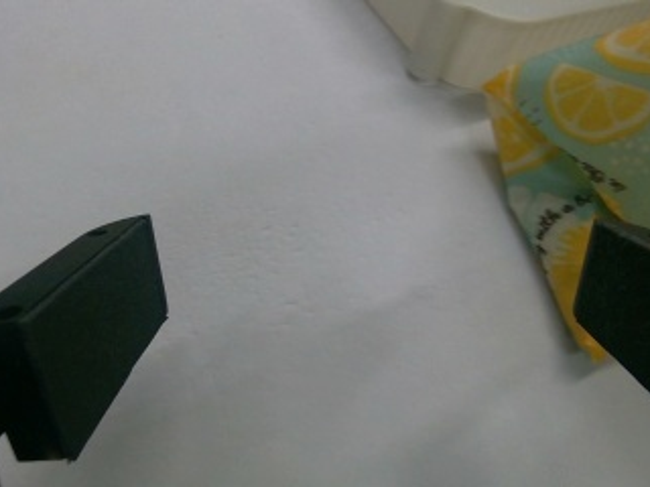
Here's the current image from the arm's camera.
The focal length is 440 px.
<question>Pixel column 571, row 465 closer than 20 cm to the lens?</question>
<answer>yes</answer>
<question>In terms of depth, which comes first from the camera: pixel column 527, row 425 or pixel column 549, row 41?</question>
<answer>pixel column 527, row 425</answer>
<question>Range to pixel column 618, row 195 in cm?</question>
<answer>12.8</answer>
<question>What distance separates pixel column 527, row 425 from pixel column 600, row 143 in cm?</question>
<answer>8.4</answer>
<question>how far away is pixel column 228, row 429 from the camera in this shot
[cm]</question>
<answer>11.0</answer>
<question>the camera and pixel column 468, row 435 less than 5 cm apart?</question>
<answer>no</answer>
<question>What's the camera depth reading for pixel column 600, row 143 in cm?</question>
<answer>12.6</answer>
